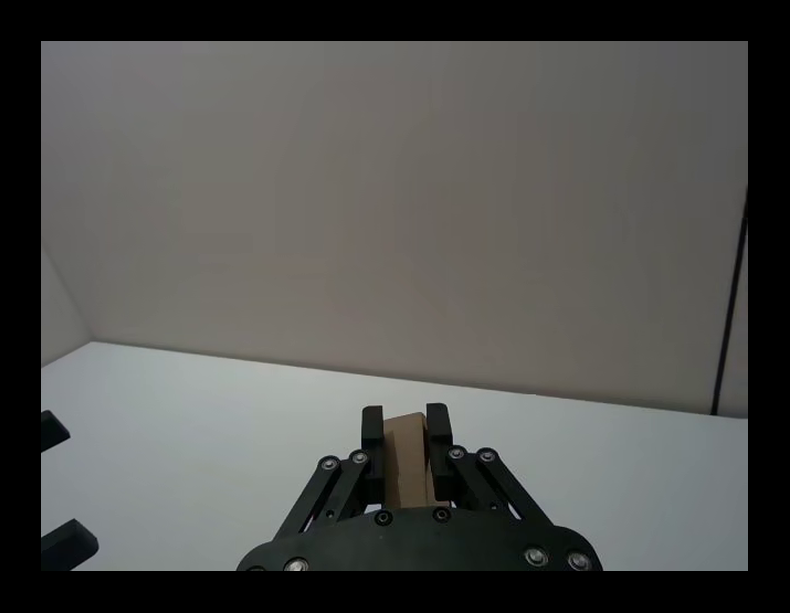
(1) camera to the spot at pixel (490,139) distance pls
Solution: about 41.4 cm
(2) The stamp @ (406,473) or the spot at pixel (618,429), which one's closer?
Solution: the stamp @ (406,473)
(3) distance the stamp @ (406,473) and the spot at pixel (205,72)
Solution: about 49.7 cm
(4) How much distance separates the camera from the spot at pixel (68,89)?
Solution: about 54.5 cm
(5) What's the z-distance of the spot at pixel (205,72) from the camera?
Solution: about 47.1 cm
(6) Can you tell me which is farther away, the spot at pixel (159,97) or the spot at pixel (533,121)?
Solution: the spot at pixel (159,97)
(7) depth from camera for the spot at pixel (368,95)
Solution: about 43.8 cm
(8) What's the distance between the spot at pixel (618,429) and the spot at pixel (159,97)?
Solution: about 61.9 cm
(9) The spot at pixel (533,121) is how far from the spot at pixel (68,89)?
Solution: about 57.1 cm
